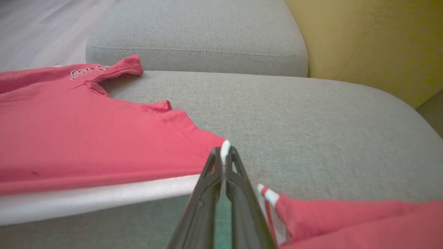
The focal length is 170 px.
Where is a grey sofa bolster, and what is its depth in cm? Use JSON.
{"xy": [198, 34], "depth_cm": 37.5}
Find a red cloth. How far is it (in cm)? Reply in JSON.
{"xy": [86, 138], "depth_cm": 15.3}
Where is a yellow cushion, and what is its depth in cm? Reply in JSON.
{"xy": [363, 42], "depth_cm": 31.2}
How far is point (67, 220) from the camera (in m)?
0.130
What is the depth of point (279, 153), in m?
0.179
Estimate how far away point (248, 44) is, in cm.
37.4
